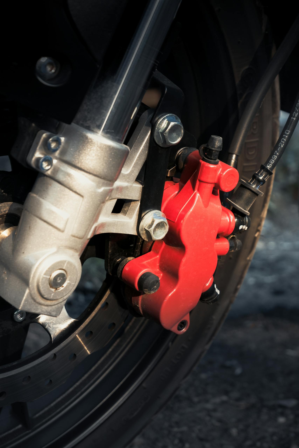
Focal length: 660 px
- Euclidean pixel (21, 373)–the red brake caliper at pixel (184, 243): 16 cm
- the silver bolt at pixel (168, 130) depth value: 45 cm
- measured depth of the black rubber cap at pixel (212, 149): 46 cm
